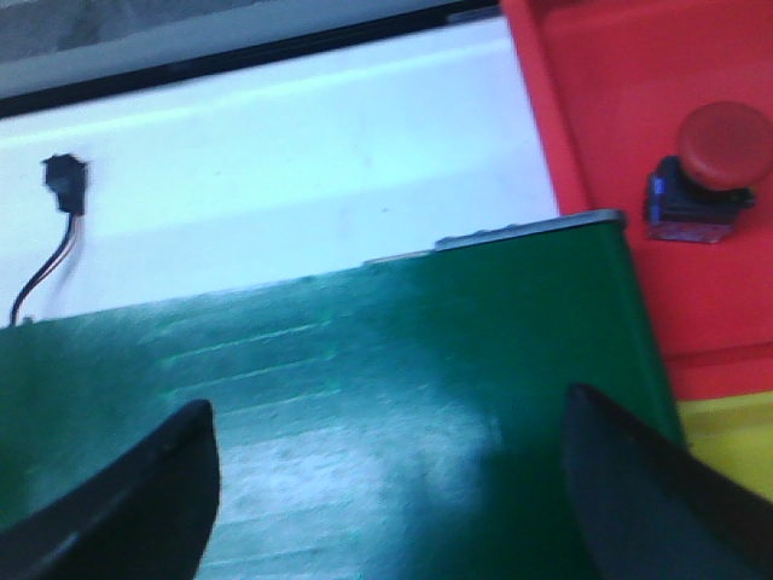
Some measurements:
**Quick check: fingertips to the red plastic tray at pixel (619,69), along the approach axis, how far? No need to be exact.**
247 mm in the pointing direction.

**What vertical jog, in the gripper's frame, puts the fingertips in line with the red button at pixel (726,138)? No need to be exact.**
It's 40 mm up in the gripper's frame.

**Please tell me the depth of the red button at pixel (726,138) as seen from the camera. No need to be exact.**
I'd estimate 229 mm.

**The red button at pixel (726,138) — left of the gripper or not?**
no

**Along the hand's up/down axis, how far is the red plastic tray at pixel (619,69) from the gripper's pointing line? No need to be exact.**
Shift 63 mm up to line up.

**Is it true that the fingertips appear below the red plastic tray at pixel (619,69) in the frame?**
Yes.

